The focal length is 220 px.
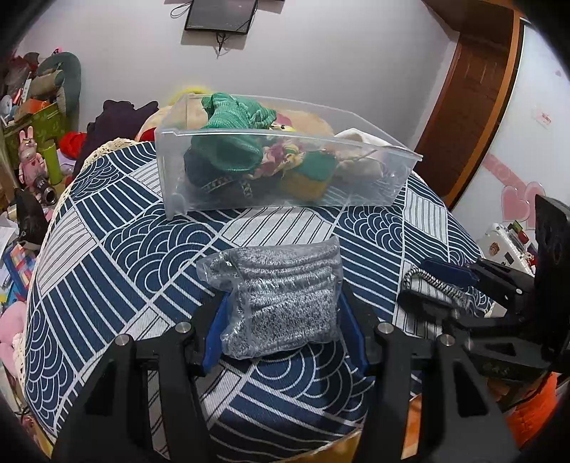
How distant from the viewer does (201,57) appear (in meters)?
0.981

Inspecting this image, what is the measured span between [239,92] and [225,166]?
1439mm

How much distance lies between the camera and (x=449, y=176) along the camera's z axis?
158.9 centimetres

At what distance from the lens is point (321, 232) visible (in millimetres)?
187

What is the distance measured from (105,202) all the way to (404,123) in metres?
2.369

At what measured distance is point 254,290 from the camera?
0.102 metres

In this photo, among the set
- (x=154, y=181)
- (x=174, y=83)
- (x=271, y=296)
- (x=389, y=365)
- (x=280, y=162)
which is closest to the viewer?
(x=389, y=365)

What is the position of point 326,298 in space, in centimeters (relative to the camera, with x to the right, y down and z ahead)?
(2.1, 3.4, 10.5)

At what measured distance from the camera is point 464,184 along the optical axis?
98.2cm

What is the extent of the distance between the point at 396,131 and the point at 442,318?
89.15 inches

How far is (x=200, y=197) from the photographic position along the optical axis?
0.539 ft

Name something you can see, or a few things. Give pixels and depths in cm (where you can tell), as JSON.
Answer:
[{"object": "blue-and-white patterned cloth", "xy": [142, 249], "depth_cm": 13.6}, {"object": "clear plastic bin", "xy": [356, 146]}, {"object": "yellow-green sponge", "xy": [310, 175], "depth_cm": 18.0}, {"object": "clear plastic bag", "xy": [281, 299]}]

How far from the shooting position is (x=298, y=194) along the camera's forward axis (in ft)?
0.635

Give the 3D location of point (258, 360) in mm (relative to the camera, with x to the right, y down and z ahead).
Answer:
(-15, 70, 103)

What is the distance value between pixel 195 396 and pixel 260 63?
159.2cm

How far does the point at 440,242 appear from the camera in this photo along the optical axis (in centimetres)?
22.0

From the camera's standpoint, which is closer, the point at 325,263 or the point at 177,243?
the point at 325,263

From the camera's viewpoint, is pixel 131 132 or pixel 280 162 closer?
pixel 280 162
